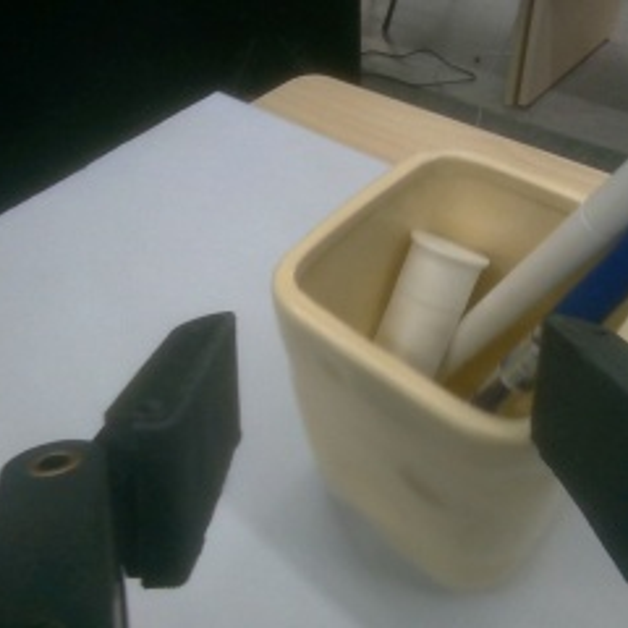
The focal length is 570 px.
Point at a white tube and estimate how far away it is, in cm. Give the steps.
Position in the image: (443, 268)
Edges: (395, 287), (459, 317)
Size in the image = sqrt((459 - 395)^2 + (317 - 287)^2) = 71 px
True size: about 2.2 cm
Distance from the camera = focal length * true size / size in the image = 570 * 2.2 / 71 = 17.7 cm
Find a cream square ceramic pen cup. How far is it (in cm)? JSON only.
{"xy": [433, 464], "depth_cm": 13.1}
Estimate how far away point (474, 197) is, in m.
0.180
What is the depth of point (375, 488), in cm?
17.1
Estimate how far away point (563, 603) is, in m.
0.192
